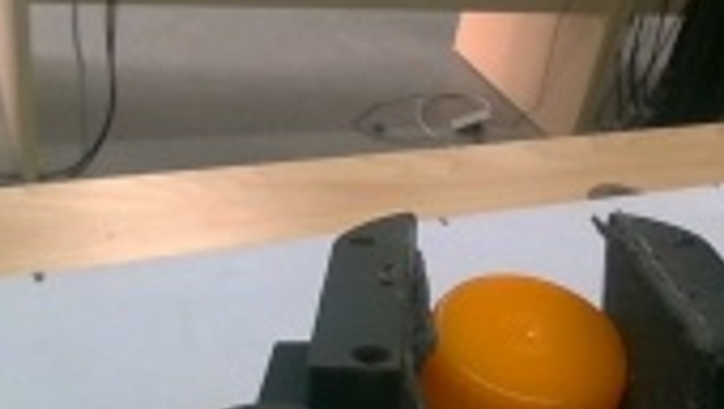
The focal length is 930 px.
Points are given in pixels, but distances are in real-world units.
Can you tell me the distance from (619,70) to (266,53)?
88.8cm

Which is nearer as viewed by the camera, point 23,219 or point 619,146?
point 23,219

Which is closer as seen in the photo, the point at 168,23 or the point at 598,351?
the point at 598,351

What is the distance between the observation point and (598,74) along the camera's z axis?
6.499ft

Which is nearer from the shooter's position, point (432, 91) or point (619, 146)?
point (619, 146)

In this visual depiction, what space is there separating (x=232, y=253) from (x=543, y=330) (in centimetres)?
33.6

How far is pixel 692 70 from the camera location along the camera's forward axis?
5.264ft

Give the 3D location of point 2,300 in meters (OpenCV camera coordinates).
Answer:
(-0.144, 0.039, 0.378)

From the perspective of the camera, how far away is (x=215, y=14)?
253.3 cm

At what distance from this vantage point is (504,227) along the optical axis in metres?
0.484

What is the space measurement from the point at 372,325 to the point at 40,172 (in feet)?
5.748

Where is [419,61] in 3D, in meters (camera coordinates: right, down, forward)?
(0.156, -0.373, 2.479)

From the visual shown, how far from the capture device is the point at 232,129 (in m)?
2.012

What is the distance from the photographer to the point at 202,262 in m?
0.420

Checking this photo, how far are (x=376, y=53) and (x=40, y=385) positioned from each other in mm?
2199

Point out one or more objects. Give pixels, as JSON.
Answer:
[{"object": "orange-capped clear tube", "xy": [517, 389]}]

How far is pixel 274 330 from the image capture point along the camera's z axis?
388mm

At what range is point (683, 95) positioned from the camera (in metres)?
1.632
